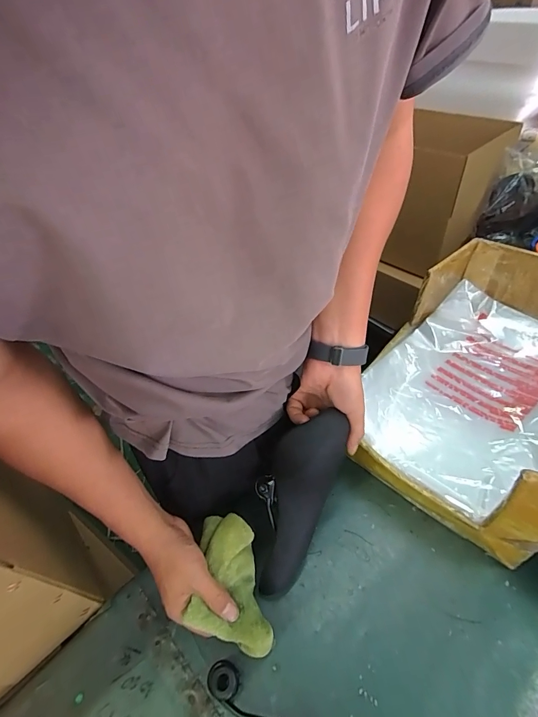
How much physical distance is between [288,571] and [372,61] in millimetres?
501

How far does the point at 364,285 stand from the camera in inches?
16.42

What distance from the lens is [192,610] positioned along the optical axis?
42.5cm

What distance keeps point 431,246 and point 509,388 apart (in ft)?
1.711

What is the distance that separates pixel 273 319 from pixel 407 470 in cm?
36.0

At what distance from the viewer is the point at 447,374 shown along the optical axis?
2.171 ft

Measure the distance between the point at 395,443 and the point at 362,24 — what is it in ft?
1.670

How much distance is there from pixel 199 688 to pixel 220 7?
2.071ft

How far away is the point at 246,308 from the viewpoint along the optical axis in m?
0.297

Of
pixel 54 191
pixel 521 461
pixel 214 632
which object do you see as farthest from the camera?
pixel 521 461

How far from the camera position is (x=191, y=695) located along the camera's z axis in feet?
1.474

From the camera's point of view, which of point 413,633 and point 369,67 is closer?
point 369,67

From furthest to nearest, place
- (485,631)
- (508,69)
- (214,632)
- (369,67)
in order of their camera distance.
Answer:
(508,69) → (485,631) → (214,632) → (369,67)

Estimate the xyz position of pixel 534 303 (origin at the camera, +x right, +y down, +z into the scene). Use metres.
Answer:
(0.473, -0.098, 0.656)

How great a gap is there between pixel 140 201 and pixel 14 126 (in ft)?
0.186

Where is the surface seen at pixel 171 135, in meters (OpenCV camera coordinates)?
(-0.046, -0.104, 0.172)

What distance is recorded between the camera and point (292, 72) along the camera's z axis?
187mm

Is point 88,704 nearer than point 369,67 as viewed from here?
No

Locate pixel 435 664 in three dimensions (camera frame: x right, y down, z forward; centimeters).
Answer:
(20.6, 37.7, 45.4)

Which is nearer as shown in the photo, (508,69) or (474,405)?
(474,405)

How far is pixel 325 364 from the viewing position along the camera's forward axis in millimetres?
439

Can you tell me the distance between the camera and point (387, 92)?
0.801ft

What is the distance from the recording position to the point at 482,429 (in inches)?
23.00
